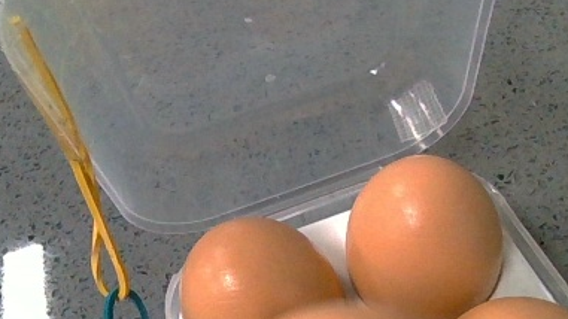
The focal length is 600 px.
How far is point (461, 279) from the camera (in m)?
0.146
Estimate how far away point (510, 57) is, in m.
0.264
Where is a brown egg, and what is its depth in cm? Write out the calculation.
Pixel: (425, 240)
Edges: (353, 206), (498, 272)
Apparent size = √((498 - 353)² + (272 - 206)²) = 159 px
Actual size ≈ 4.1 cm
Distance = focal length · actual size / apparent size = 600 · 4.1 / 159 = 15.5 cm
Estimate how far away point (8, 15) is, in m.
0.100
